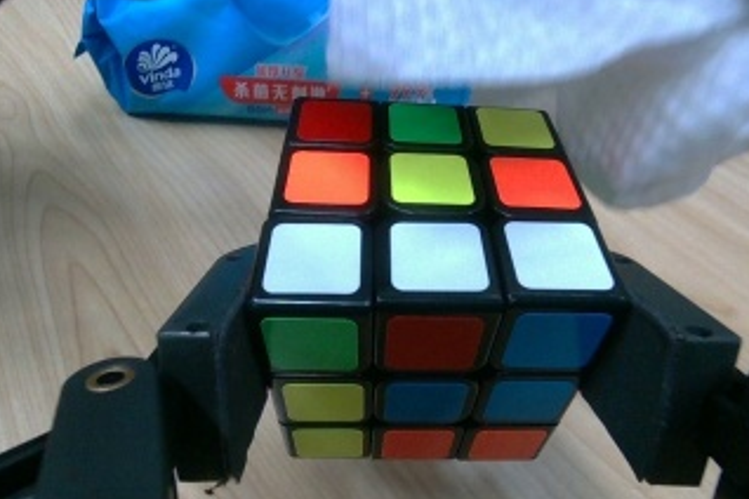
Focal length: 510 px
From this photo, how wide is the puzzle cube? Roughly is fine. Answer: approx. 54 mm
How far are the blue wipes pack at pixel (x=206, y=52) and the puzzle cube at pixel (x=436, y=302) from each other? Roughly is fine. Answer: approx. 227 mm
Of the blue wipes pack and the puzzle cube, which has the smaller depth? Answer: the puzzle cube
